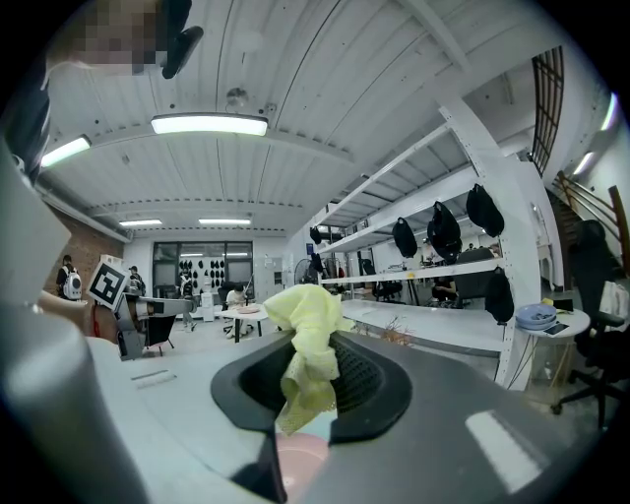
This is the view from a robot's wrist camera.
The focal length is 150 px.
**Where along the depth axis is the spot at (x=221, y=196), counting from the camera (feet)? Leave out the unit.**
8.9

**Where along the depth axis is the spot at (x=244, y=198), counting from the camera (feet)? Leave out the unit.**
9.7

**Where along the depth axis is the spot at (x=197, y=196), counting from the camera (feet)? Leave out the unit.**
8.2

